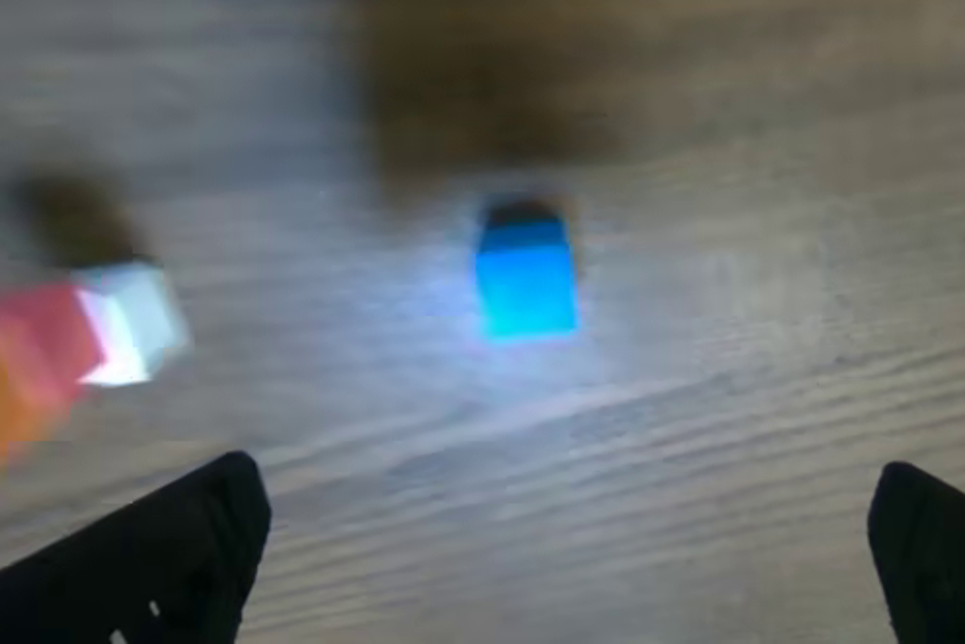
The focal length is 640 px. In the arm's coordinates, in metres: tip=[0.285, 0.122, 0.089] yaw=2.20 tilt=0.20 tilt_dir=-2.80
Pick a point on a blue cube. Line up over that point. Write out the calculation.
Blue cube: pixel (525, 280)
Where the gripper would land: (555, 324)
Error right in the picture ≈ -0.008 m
Error up in the picture ≈ 0.013 m
Picture right, in the arm's axes = (cos(yaw), sin(yaw)) = (cos(2.20), sin(2.20)) = (-0.589, 0.808)
Picture up, in the arm's axes = (-sin(yaw), cos(yaw)) = (-0.808, -0.589)
Move = error right × picture right + error up × picture up = -0.008 × (-0.589, 0.808) + 0.013 × (-0.808, -0.589) = (-0.006, -0.014) m
Goal = tip + move = (0.285, 0.122) + (-0.006, -0.014) = (0.279, 0.108) m
Distance to move = √((-0.006)² + (-0.014)²) = 0.015 m
Lined up already (within 0.02 m)? 0.015 < 0.02, so yes
